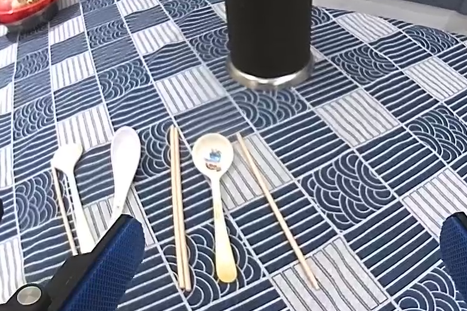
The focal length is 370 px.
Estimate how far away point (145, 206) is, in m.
0.338
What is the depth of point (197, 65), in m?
0.496
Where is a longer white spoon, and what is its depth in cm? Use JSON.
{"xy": [123, 163], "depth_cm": 35.7}
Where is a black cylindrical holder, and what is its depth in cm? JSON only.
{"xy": [267, 12], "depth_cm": 39.2}
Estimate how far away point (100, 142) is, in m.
0.394
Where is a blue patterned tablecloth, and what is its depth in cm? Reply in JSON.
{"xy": [408, 195], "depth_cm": 34.7}
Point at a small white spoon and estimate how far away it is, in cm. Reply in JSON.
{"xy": [71, 188], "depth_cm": 34.1}
